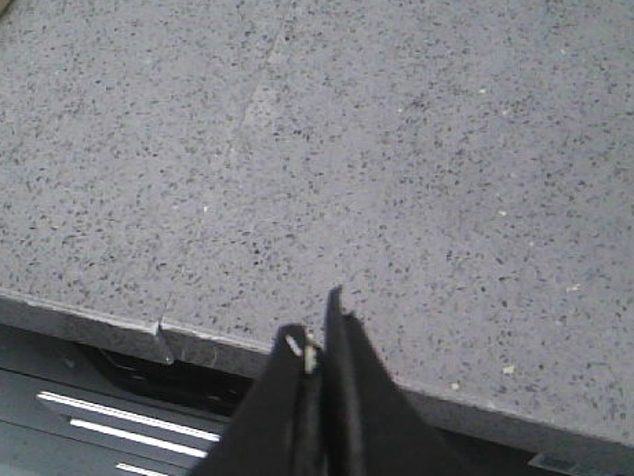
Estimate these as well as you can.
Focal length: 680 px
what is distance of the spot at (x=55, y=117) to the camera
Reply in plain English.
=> Looks like 0.338 metres.
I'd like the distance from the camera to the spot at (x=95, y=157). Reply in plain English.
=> That's 0.326 metres.
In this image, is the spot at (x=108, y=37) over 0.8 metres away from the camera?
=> No.
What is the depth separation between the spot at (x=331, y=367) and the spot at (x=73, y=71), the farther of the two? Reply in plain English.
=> Something like 0.256 metres.
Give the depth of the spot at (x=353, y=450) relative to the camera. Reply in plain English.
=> 0.078 metres or so.
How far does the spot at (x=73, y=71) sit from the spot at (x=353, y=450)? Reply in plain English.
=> 0.325 metres
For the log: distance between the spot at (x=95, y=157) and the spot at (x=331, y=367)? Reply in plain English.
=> ~0.259 metres
